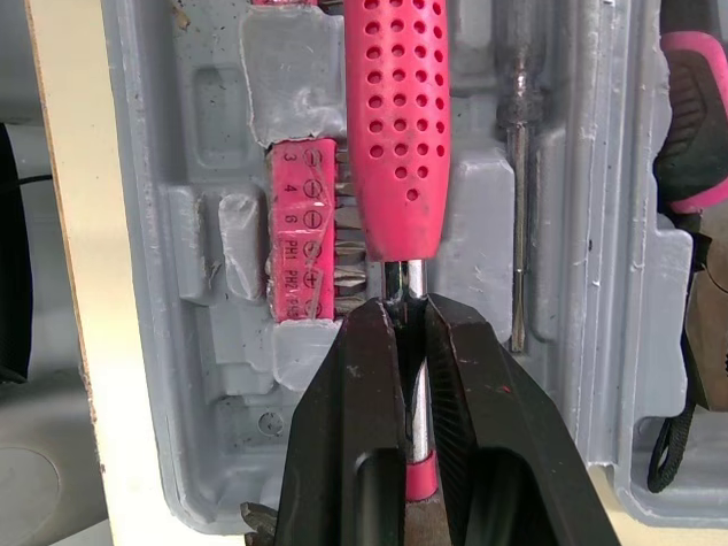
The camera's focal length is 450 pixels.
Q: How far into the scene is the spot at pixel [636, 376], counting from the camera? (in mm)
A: 120
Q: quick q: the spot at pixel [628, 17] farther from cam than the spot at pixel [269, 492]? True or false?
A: false
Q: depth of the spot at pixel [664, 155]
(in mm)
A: 113
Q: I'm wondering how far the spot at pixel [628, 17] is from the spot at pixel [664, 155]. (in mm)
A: 35
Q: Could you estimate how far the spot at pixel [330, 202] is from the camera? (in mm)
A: 115
